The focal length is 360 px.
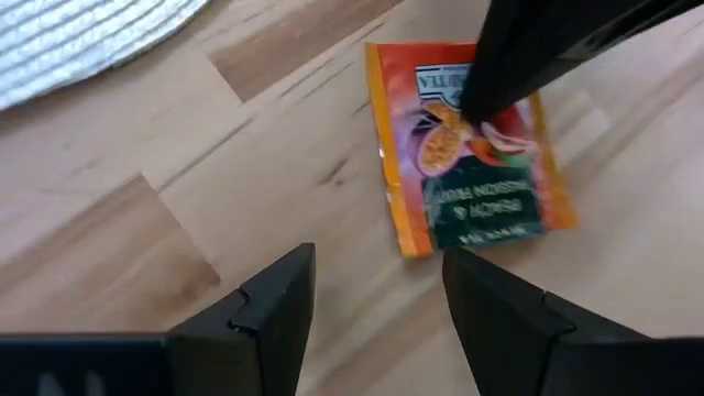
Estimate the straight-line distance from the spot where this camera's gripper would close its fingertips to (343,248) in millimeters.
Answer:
17

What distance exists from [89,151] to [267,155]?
2.15 inches

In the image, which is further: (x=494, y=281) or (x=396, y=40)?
(x=396, y=40)

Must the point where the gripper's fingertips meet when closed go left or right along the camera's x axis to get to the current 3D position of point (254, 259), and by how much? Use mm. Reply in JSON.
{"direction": "left", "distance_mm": 42}

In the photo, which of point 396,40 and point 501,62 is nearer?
point 501,62

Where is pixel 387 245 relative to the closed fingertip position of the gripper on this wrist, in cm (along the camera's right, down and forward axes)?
(0.1, -0.4, 1.1)

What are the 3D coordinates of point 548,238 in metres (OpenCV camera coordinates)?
(0.071, 0.014, 0.130)

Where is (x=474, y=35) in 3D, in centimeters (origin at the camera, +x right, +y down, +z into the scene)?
(4.6, -6.3, 13.5)

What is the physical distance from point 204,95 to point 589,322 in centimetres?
12.1

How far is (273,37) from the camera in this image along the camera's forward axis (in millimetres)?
123

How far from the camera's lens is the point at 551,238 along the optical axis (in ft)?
0.427

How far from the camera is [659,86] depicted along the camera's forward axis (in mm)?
145

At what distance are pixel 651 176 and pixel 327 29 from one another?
138 mm

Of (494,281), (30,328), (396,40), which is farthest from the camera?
(396,40)

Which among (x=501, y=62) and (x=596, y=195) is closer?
(x=501, y=62)

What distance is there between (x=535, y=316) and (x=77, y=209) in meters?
0.127

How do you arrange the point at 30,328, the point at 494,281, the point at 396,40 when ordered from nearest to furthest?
the point at 494,281 < the point at 30,328 < the point at 396,40

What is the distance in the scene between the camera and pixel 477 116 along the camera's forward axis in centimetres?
12.6

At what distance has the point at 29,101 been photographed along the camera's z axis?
0.109 metres

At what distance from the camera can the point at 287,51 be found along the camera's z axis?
12.4 centimetres

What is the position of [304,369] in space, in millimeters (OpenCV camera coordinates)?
(-16, 53, 112)

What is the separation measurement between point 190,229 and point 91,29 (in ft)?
0.235

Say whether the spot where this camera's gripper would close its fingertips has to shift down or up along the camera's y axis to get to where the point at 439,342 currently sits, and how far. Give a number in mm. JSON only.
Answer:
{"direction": "down", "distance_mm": 29}

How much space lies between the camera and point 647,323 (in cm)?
13.2

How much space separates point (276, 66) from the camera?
122 millimetres

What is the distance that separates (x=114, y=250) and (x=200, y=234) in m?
0.025

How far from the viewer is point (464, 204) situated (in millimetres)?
124
